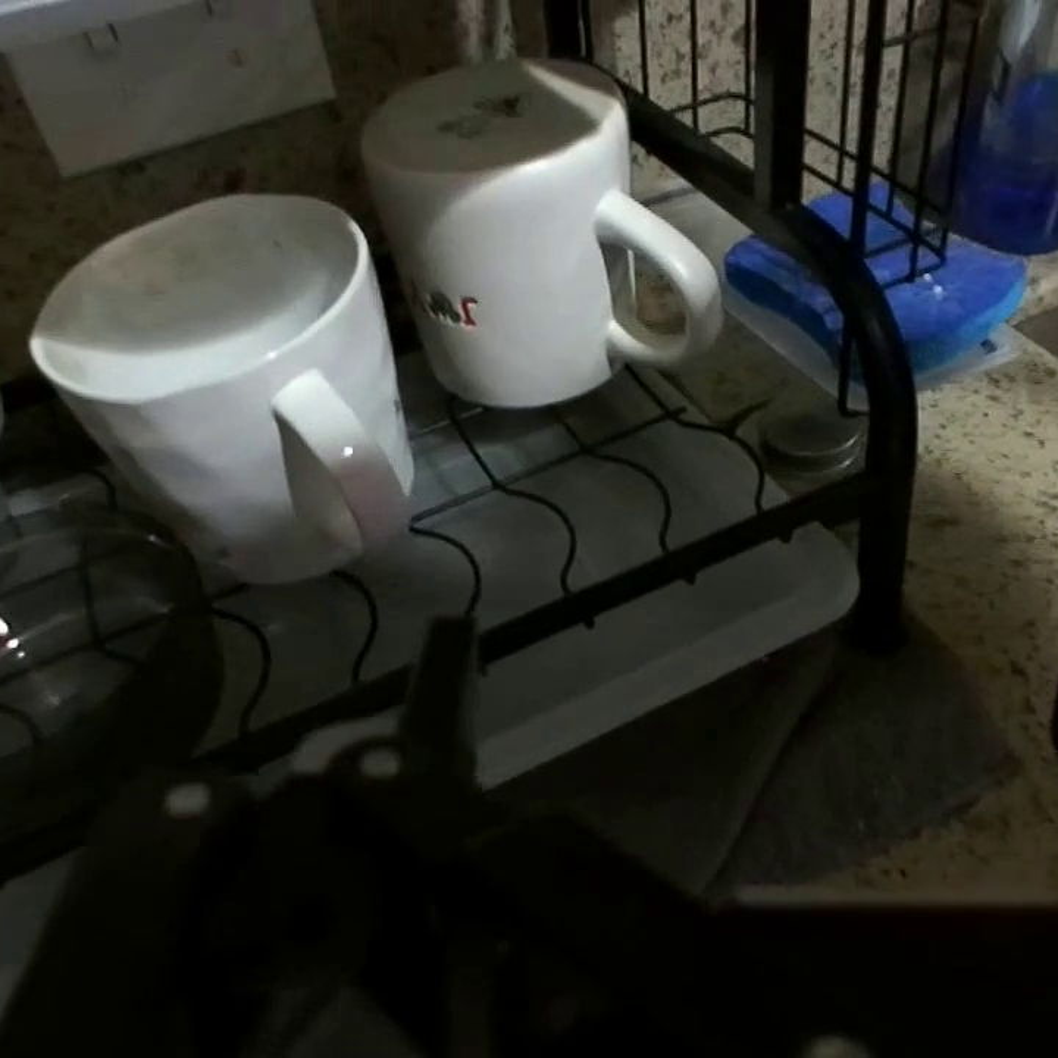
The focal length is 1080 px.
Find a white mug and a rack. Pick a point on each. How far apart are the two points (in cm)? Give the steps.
White mug: at (497, 141), depth: about 36.9 cm
Rack: at (797, 152), depth: about 33.3 cm
Gap across the image: about 9.6 cm
Depth gap = 36.9 - 33.3 = 3.6 cm
Total distance = sqrt(gap across the image^2 + depth gap^2) = sqrt(9.6^2 + 3.6^2) = 10.3 cm
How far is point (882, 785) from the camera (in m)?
0.349
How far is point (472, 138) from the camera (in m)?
0.372
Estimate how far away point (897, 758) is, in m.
0.355
